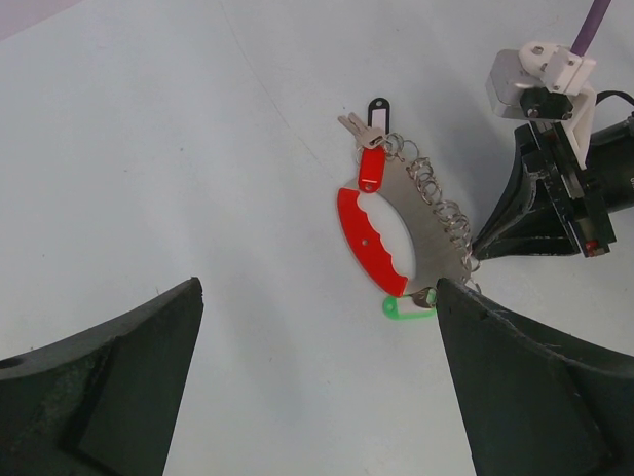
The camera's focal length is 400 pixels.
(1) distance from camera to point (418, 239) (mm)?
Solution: About 373 mm from the camera.
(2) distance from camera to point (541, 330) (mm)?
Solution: About 94 mm from the camera.
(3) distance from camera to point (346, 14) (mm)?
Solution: About 441 mm from the camera.
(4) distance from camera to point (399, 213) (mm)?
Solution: About 381 mm from the camera.
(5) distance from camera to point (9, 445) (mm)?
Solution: About 61 mm from the camera.
